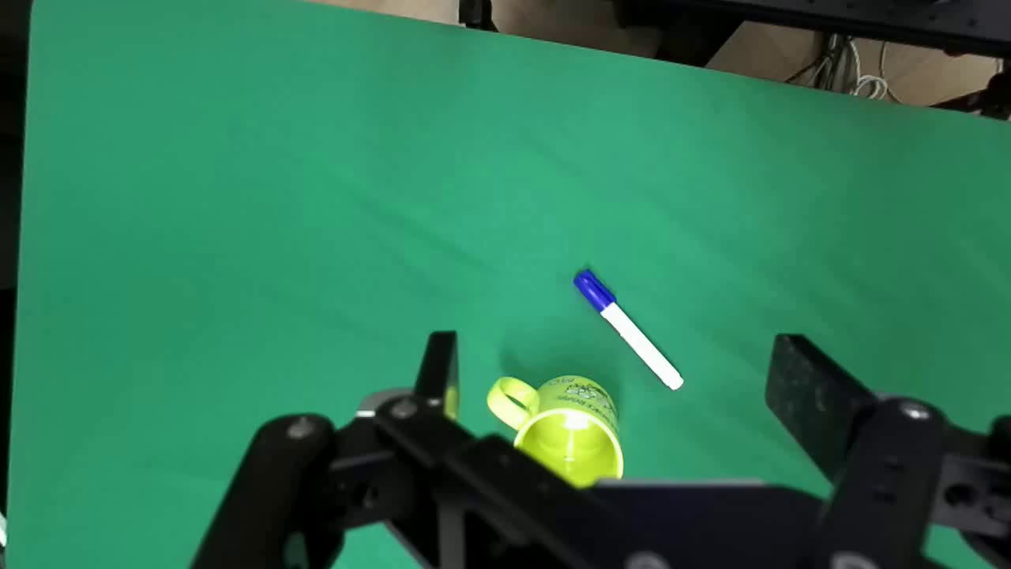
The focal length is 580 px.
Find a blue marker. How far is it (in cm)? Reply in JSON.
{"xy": [630, 331], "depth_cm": 50.3}
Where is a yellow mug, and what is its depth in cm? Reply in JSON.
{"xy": [573, 435], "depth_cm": 53.4}
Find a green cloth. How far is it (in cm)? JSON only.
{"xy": [237, 197], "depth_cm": 55.7}
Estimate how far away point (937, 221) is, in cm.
46.9
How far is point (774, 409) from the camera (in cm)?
15.8
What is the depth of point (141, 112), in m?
0.559
